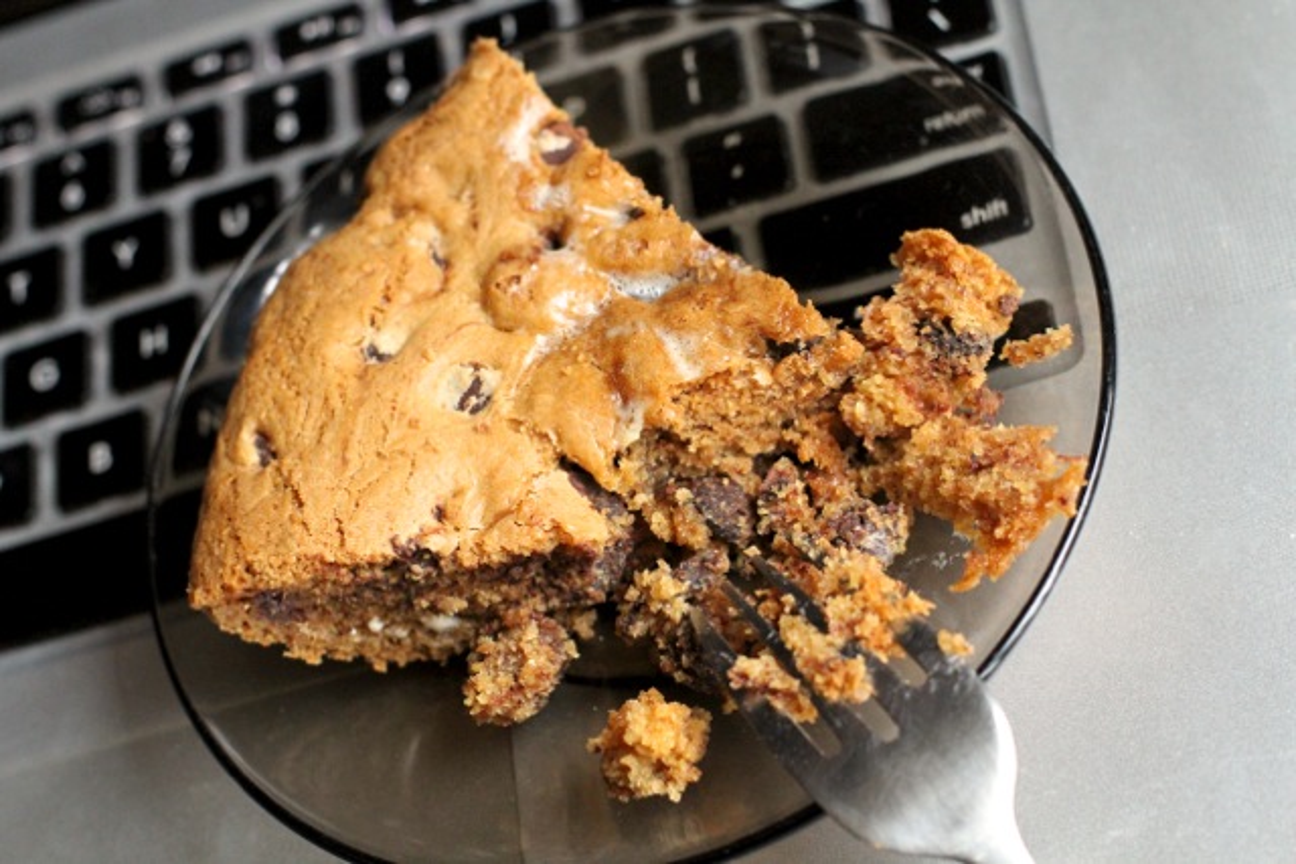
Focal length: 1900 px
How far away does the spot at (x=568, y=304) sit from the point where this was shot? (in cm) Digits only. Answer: 29.2
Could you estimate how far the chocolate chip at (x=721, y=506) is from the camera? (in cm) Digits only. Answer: 28.5
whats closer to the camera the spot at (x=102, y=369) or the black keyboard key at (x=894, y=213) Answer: black keyboard key at (x=894, y=213)
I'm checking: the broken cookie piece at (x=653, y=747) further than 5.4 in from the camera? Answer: Yes.
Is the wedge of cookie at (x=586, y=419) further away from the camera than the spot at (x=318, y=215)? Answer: No.
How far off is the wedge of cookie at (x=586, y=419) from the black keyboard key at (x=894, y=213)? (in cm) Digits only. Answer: 6.2
